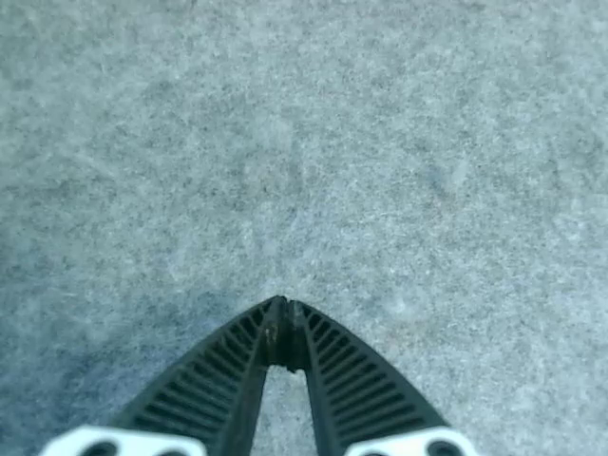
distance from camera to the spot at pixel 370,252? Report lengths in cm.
16.4
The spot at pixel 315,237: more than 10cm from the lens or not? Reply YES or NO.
YES
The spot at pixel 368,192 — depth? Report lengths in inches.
6.8
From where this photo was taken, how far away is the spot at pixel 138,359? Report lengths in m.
0.145
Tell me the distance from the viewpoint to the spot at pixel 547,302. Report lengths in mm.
163
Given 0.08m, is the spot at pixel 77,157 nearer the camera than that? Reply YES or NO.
NO
